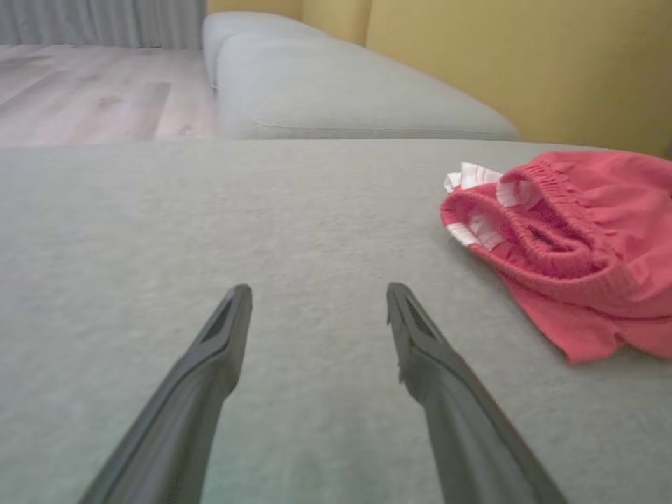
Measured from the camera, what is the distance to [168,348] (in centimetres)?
13.7

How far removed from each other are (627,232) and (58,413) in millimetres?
270

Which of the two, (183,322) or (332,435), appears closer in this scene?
(332,435)

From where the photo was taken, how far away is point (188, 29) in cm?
293.8

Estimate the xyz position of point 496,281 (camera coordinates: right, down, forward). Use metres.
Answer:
(0.090, 0.017, 0.196)

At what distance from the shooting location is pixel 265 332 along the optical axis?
0.489ft

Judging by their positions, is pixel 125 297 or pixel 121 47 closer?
pixel 125 297

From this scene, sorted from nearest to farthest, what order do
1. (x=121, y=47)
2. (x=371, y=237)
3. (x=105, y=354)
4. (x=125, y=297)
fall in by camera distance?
(x=105, y=354) → (x=125, y=297) → (x=371, y=237) → (x=121, y=47)

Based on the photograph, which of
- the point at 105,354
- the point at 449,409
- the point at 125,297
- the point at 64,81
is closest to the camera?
the point at 449,409

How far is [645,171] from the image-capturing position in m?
0.226

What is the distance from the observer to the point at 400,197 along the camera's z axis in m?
0.259

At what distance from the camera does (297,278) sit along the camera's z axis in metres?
0.177

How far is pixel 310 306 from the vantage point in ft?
0.537

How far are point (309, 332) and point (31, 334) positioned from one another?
0.118 m

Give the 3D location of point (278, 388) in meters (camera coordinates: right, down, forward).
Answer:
(-0.022, 0.054, 0.131)

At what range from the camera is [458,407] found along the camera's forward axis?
68 mm

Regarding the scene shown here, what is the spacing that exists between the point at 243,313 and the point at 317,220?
0.134 metres

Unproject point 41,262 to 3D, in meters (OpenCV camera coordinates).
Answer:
(-0.152, 0.005, 0.166)

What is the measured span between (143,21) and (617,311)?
3728 mm

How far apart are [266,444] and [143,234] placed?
0.138 meters

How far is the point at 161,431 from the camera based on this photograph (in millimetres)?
59

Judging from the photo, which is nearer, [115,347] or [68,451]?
[68,451]
